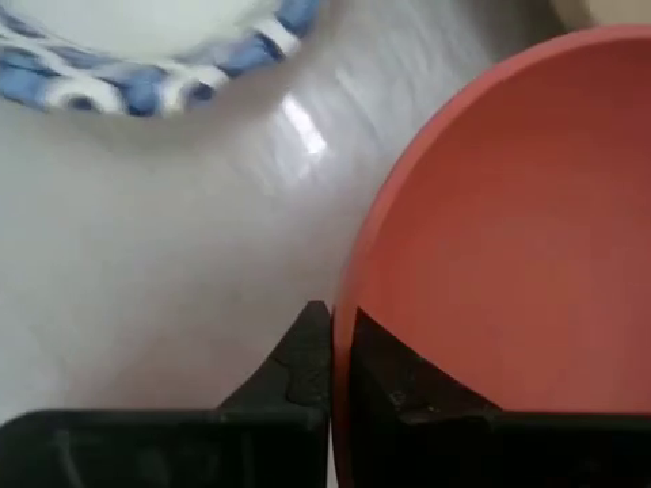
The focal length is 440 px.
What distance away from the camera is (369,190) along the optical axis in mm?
211

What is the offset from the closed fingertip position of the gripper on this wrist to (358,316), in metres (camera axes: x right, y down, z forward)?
(0.006, -0.003, -0.015)

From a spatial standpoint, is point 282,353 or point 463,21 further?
point 463,21

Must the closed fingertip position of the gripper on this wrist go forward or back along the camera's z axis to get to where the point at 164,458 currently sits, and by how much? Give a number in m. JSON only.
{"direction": "back", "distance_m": 0.075}

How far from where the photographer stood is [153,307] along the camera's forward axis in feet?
0.634

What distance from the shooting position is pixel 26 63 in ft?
0.451

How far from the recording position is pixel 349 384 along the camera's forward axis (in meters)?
0.083

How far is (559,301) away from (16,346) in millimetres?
216

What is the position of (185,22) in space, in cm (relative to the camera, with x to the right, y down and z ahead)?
(-6.3, -9.9, 18.9)

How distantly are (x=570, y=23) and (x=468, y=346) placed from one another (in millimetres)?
135

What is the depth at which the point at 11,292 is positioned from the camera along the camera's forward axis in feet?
0.598

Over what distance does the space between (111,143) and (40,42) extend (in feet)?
0.153

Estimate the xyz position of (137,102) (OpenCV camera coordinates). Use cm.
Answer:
(-6.3, -4.7, 14.0)

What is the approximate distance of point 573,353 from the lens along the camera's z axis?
0.470 ft

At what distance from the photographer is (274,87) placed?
7.96 inches

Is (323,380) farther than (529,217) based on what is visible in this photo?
No

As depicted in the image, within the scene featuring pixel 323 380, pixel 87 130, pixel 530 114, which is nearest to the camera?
pixel 323 380

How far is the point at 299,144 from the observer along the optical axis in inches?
8.05

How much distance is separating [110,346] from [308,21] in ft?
0.523

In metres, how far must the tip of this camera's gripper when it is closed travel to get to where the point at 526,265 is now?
0.066

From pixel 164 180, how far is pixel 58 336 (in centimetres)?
8.5

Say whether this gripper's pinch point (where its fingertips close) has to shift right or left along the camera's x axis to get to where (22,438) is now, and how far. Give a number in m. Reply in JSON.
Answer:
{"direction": "left", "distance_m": 0.025}

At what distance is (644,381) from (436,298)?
0.256 feet

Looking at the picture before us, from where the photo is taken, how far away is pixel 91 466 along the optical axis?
0.034 metres

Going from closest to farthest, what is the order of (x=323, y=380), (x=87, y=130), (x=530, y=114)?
(x=323, y=380)
(x=530, y=114)
(x=87, y=130)

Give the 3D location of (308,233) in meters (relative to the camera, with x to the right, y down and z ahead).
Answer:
(-0.008, -0.005, 0.206)

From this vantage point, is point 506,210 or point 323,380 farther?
point 506,210
